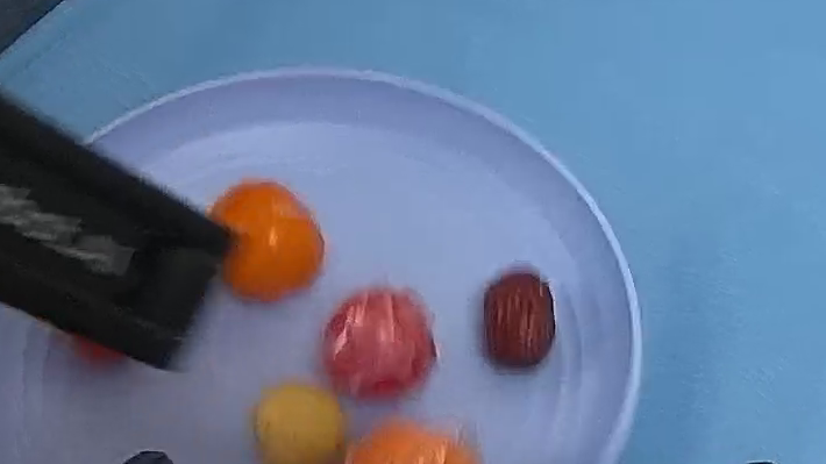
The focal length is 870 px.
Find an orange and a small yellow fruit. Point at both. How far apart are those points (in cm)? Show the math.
Orange: at (275, 256), depth ≈ 25.7 cm
Small yellow fruit: at (300, 429), depth ≈ 22.7 cm
Difference in the image plane ≈ 4.8 cm
Depth difference = 25.7 − 22.7 = 3.0 cm
Total distance = √(difference in the image plane² + depth difference²) = √(4.8² + 3.0²) = 5.7 cm
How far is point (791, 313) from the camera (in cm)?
28.6
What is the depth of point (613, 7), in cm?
39.1
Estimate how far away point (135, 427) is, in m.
0.240
